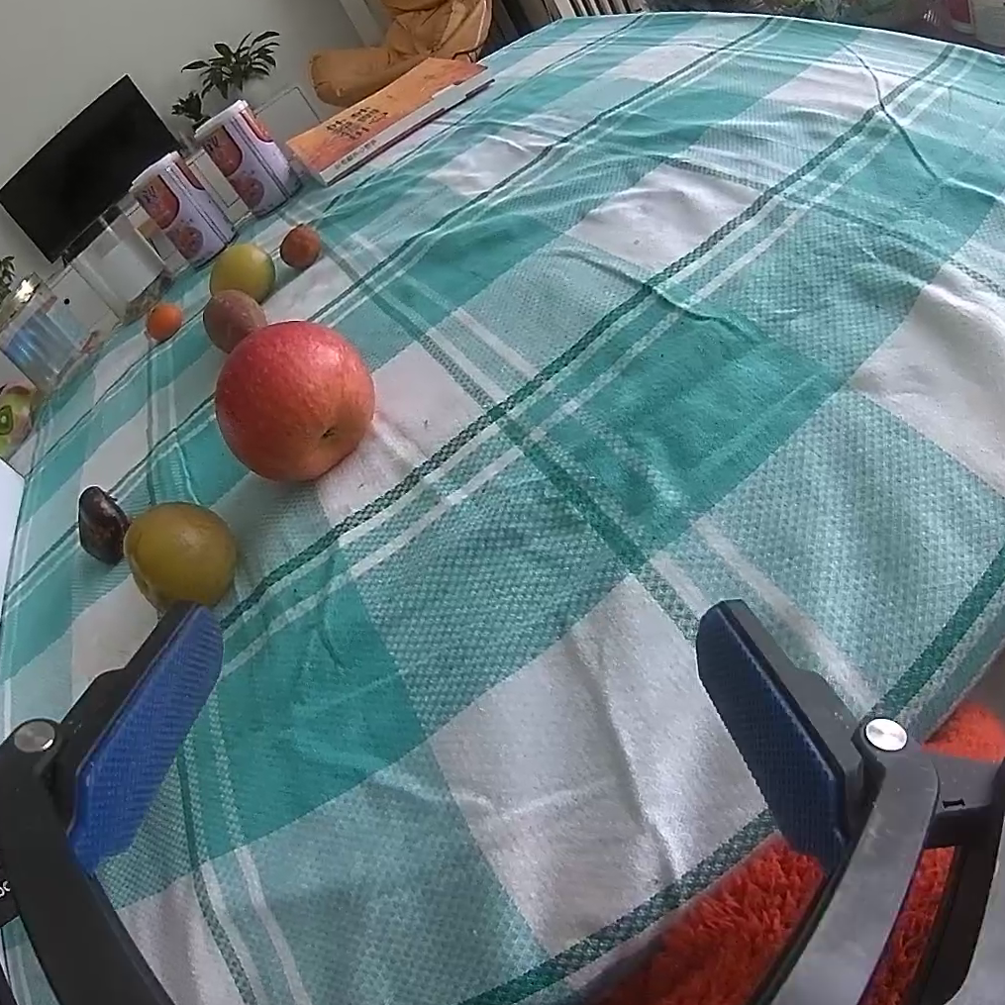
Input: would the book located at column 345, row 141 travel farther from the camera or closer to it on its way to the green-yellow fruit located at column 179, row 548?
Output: Closer.
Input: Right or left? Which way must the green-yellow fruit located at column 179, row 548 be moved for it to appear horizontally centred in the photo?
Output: Right.
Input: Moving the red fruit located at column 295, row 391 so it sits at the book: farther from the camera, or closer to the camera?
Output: Farther.
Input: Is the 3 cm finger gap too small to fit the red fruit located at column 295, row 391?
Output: Yes.
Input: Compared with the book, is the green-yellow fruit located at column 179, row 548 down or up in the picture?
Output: Down.
